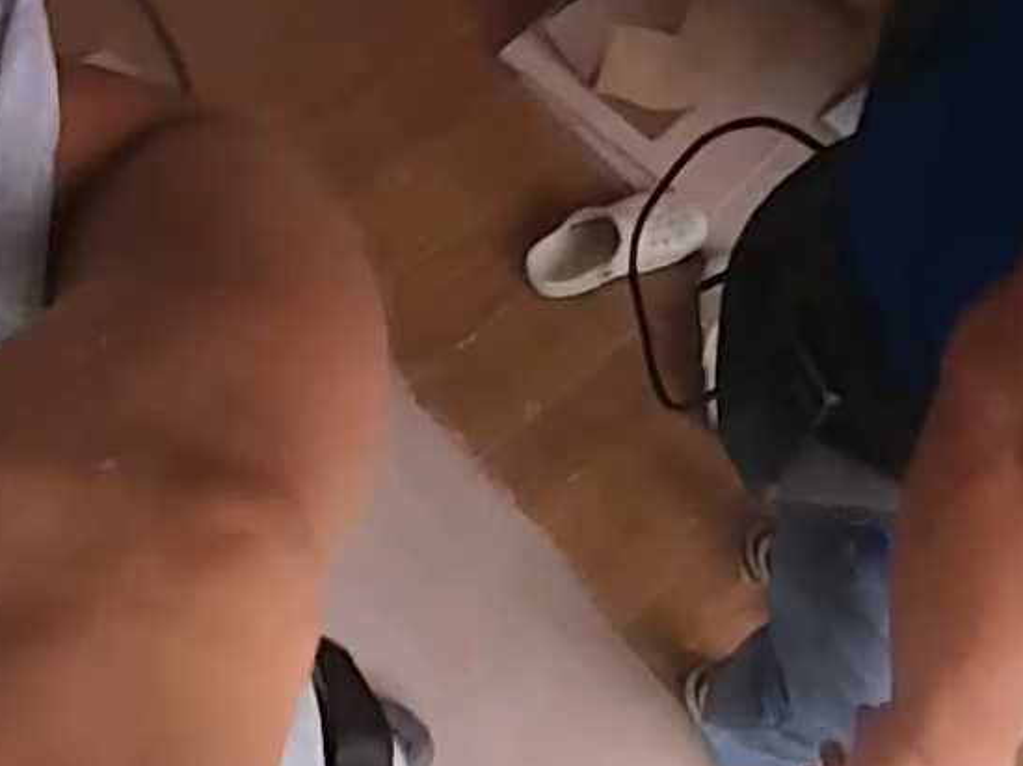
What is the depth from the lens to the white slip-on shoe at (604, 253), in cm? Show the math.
Opposite edges: (525, 271), (704, 213)
True size parallel to the image plane ≈ 26.8 cm
Size in pixels = √((704 - 525)² + (271 - 213)²) = 188 px
Focal length ≈ 1110 px
Distance from the camera = focal length · true size / size in pixels = 1110 · 26.8 / 188 = 158.2 cm
